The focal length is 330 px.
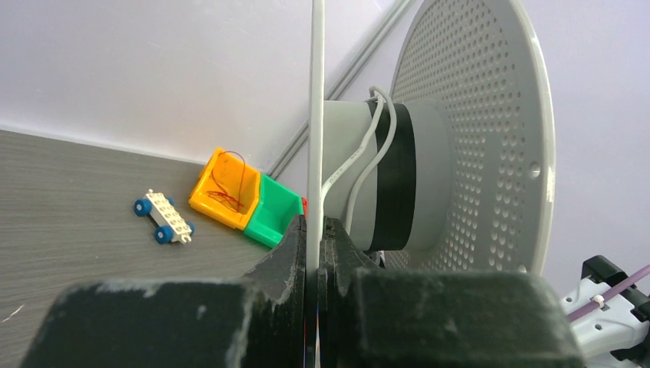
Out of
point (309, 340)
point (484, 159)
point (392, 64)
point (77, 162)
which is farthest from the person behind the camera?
point (392, 64)

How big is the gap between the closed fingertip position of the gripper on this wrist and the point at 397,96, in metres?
0.120

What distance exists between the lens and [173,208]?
0.573 meters

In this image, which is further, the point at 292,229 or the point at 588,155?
the point at 588,155

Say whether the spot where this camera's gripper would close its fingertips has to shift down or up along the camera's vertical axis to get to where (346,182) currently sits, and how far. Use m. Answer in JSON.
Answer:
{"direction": "up", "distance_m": 0.019}

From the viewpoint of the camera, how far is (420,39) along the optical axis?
18.9 centimetres

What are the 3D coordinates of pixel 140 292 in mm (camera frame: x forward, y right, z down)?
(33, -18, 11)

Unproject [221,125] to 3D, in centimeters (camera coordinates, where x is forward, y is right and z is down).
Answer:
(82.4, -25.6, -14.8)

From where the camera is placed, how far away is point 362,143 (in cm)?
14.2

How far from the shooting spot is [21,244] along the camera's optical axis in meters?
0.389

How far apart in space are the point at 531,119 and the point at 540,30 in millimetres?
836

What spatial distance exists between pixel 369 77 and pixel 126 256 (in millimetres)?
761

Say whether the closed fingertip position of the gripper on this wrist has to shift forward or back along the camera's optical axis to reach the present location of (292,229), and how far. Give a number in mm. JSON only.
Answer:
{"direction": "back", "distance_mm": 24}

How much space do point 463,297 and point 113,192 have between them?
2.092ft

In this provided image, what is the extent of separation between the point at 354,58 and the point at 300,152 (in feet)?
1.073

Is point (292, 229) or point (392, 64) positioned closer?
point (292, 229)

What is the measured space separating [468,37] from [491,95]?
34 millimetres

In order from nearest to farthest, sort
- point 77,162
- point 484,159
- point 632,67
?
point 484,159
point 77,162
point 632,67

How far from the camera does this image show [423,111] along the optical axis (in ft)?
0.529

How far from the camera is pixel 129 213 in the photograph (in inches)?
21.25

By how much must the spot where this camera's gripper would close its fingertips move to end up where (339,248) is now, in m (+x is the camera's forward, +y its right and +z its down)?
(-0.045, 0.008, 0.002)

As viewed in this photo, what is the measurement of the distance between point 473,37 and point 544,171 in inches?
2.66

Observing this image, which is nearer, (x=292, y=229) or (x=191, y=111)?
(x=292, y=229)

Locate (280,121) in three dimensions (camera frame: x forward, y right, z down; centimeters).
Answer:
(95.7, -12.7, -18.3)

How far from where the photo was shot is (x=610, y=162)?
65.6 centimetres

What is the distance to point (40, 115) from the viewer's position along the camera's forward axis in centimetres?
55.5

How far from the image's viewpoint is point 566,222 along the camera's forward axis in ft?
2.243
